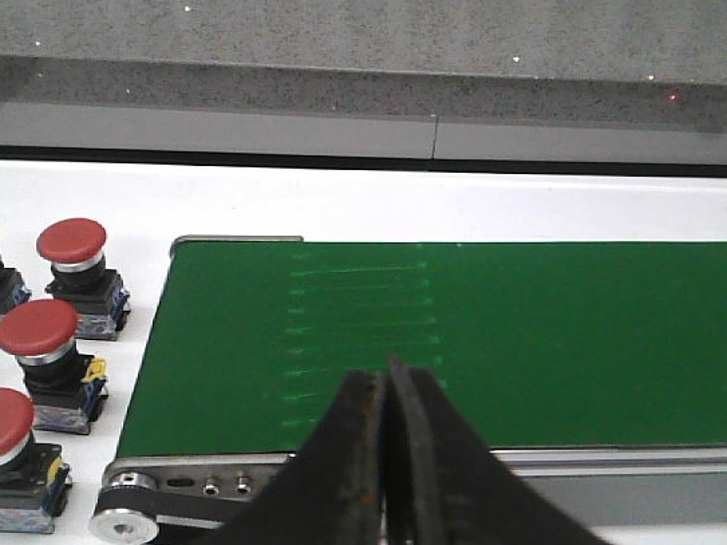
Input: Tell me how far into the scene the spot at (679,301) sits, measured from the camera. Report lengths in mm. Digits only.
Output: 376
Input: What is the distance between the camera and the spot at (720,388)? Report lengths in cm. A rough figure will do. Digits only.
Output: 33
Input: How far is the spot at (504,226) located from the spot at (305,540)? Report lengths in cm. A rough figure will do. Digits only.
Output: 49
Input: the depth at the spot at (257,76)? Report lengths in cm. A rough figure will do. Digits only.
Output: 54
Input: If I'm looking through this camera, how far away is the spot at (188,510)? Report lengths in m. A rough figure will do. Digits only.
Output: 0.29
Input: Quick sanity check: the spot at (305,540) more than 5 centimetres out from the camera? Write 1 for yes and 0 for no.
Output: 1
